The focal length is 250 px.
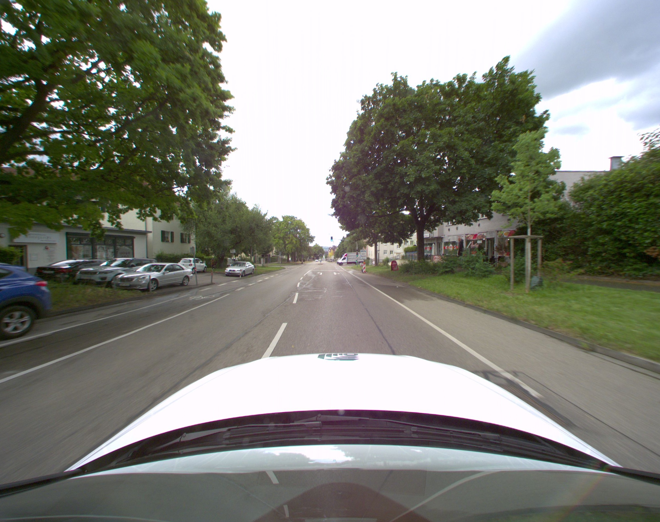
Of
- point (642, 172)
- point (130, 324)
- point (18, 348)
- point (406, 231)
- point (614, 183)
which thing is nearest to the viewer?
point (18, 348)

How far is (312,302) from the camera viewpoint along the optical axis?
31.3 ft

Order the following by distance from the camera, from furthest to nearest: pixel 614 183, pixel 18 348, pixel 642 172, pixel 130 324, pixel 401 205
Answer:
1. pixel 401 205
2. pixel 614 183
3. pixel 642 172
4. pixel 130 324
5. pixel 18 348

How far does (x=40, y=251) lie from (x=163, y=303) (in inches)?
655

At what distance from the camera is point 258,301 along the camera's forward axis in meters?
10.00

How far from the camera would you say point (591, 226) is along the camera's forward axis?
10540mm

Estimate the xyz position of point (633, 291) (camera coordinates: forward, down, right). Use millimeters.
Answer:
(6310, 817, 7636)

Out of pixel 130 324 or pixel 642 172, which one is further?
pixel 642 172

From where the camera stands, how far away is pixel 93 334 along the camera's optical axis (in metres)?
5.52

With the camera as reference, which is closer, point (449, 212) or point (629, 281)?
point (629, 281)

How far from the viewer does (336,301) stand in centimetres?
950

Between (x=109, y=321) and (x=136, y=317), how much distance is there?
609 millimetres

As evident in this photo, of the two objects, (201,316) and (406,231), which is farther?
(406,231)

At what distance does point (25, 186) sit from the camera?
379 inches

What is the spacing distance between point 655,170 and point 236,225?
2963 centimetres

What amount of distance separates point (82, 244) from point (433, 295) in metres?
33.0

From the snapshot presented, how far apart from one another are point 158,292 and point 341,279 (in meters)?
12.8

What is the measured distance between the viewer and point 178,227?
32.7 m

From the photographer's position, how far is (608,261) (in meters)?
10.4

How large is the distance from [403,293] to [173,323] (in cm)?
902

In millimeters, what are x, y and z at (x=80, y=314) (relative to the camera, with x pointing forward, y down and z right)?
(7951, 1732, -8177)

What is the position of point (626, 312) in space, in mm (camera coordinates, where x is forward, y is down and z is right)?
(4907, 1031, 5790)

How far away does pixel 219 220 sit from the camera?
30.3 metres
